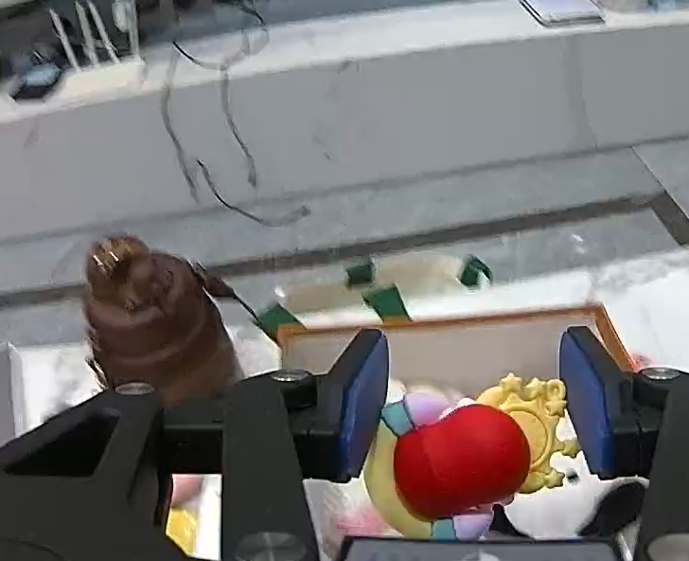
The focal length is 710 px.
Find out if the point at (182, 110) is farther than 6 feet from the camera
Answer:
no
Is the point at (259, 25) more than 2 feet from where the picture was taken?
Answer:
yes
How distant is the point at (69, 165) from the point at (182, 110)? Tell me briefly.
Answer:
Approximately 1.0 feet.
